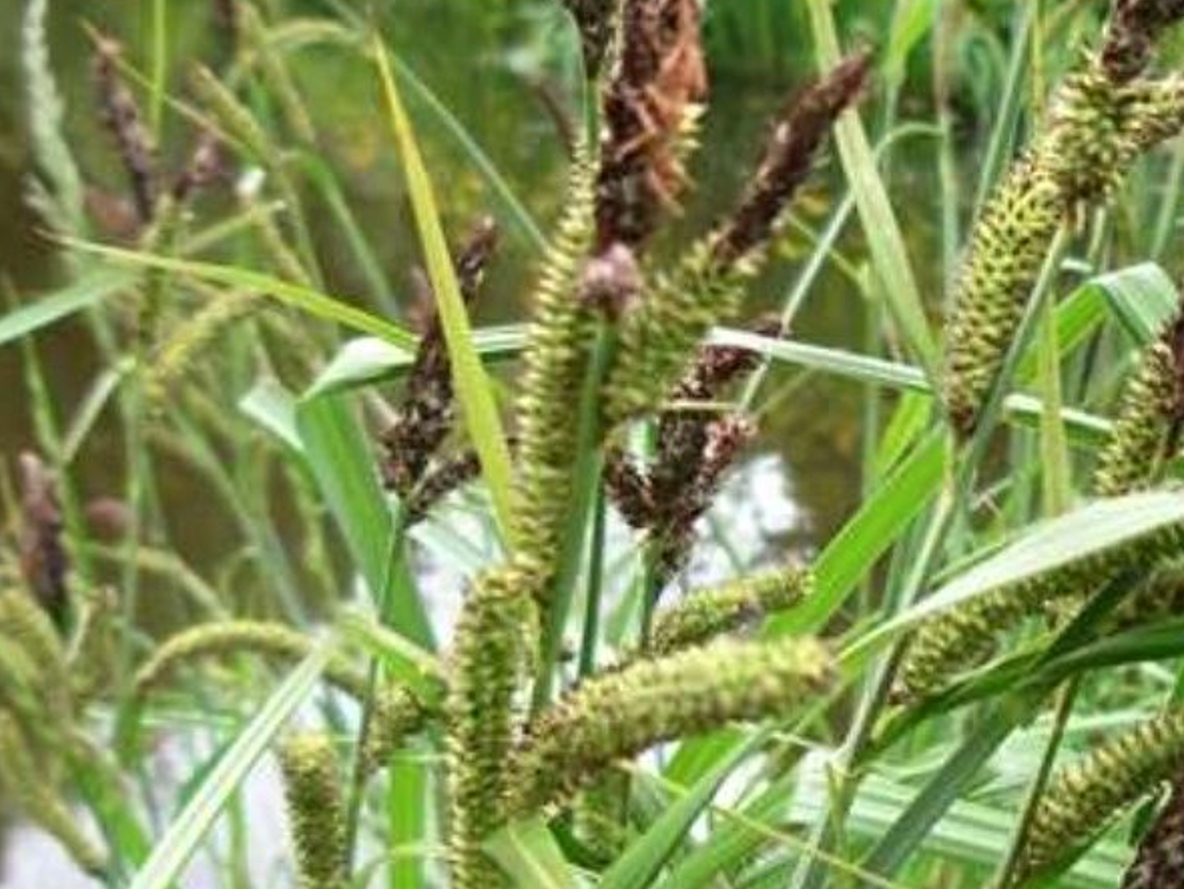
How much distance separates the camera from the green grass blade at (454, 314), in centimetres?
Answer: 54.6 centimetres.
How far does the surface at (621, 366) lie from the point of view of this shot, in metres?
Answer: 0.530 metres.
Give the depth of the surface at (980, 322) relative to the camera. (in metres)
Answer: 0.542 metres.
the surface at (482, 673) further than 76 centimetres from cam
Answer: No.
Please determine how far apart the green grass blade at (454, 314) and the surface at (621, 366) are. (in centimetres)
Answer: 2.8 centimetres.
